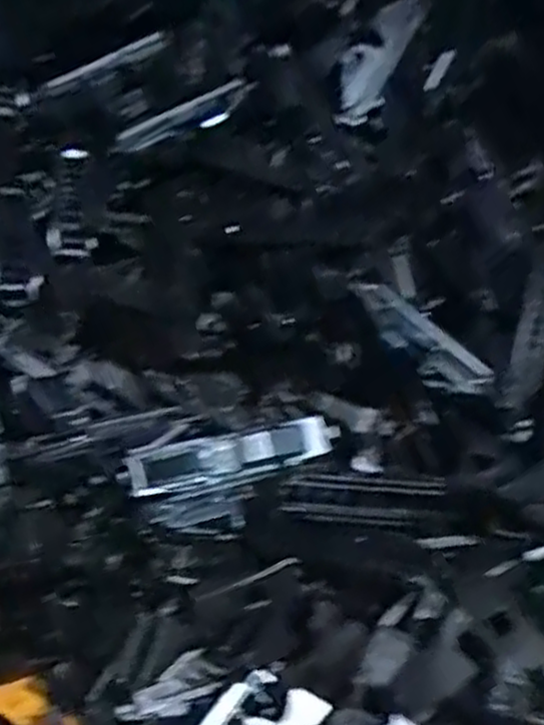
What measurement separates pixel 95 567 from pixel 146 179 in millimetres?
185

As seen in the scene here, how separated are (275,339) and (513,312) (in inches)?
3.93

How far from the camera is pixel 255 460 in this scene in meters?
0.292

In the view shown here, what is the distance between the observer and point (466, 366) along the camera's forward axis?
12.64 inches

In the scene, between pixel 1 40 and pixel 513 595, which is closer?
pixel 513 595

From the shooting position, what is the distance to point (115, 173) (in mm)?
375

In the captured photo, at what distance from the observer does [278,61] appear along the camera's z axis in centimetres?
38.8

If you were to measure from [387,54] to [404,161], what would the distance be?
0.051 m

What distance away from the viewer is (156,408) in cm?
31.5

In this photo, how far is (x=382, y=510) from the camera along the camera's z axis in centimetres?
29.0

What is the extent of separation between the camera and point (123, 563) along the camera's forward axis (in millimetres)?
310

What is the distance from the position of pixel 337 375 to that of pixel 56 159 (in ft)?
0.631

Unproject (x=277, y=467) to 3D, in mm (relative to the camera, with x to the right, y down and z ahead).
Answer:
(2, 41, 296)

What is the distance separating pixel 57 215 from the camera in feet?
1.285

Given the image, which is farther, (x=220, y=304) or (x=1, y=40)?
(x=1, y=40)

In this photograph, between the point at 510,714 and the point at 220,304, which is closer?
the point at 510,714

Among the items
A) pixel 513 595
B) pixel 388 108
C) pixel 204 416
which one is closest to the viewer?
pixel 513 595

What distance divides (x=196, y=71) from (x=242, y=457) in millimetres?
196

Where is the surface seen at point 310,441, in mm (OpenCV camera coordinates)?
(15, 31, 300)

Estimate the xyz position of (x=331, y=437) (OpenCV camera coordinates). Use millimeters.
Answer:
(24, 30, 304)

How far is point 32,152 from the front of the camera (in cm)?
40.5

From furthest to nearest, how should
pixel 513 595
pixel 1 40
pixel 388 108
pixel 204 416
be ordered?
pixel 1 40
pixel 388 108
pixel 204 416
pixel 513 595

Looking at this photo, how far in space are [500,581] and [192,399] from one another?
139 millimetres
